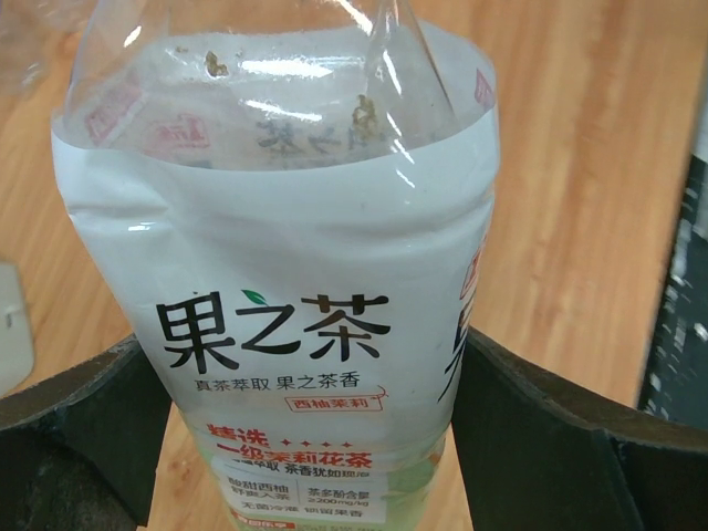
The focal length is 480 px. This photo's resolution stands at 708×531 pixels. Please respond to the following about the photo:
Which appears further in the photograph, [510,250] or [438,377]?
[510,250]

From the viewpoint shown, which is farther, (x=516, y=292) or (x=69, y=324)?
(x=69, y=324)

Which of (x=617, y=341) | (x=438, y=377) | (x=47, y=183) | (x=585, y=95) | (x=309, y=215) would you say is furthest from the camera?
(x=47, y=183)

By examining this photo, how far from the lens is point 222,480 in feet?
0.453

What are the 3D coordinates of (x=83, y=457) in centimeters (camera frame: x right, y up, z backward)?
(-4.7, -3.3, -7.9)

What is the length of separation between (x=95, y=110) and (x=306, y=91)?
1.40 inches

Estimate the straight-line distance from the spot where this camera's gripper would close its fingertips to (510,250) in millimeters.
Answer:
231

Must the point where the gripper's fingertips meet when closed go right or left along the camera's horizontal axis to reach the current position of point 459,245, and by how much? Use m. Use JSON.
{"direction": "right", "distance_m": 0.030}

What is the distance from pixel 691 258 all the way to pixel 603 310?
0.214 feet

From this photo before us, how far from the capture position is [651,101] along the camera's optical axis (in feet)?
1.167

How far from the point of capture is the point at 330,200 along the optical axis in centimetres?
7.2

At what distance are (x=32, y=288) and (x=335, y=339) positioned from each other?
0.413 metres

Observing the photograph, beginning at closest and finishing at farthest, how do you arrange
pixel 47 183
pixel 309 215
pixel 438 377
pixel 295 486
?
pixel 309 215 < pixel 438 377 < pixel 295 486 < pixel 47 183

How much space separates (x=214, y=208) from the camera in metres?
0.075

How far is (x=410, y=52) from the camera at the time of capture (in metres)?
0.086

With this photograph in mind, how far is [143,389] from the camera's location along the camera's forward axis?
10.7 centimetres

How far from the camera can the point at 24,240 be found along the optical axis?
0.410 metres

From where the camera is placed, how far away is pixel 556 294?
331mm

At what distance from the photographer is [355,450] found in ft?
0.388

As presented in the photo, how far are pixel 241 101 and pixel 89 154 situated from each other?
0.026m

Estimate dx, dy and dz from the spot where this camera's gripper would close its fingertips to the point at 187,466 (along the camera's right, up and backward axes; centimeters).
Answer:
(-10.9, -12.8, -18.9)

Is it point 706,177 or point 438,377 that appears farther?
point 706,177

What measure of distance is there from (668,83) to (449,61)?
0.348 metres

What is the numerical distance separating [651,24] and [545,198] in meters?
0.158

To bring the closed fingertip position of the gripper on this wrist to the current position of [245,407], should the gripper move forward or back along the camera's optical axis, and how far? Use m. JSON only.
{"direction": "back", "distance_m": 0.042}

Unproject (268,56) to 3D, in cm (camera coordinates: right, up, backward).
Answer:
(-1.5, 3.5, -8.0)

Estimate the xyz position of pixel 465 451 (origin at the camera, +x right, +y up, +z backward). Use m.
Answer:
(0.029, -0.048, -0.126)
